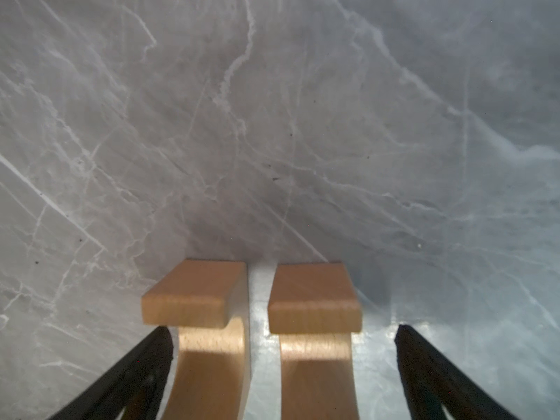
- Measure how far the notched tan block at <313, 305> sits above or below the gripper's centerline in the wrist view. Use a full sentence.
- The end-effector-frame vertical offset from the gripper line to the notched tan block at <313, 305> comes out to 0.027 m up.
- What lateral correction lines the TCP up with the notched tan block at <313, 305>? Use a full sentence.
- To line the gripper up with the notched tan block at <313, 305>, it needs to move 0.010 m right.
